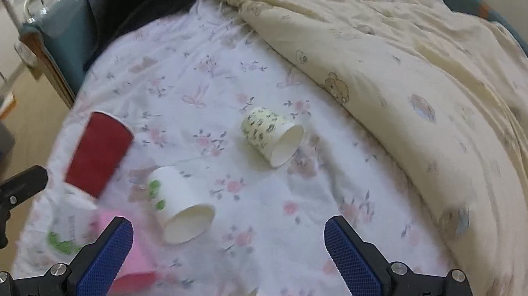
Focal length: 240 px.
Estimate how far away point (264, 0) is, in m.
0.503
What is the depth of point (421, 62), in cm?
35.0
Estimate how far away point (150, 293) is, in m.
0.255
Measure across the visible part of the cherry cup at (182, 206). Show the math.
True size ≈ 9.7 cm
Opposite edges: (168, 166), (194, 237)
Size in the image = √((194 − 168)² + (237 − 166)²) = 76 px
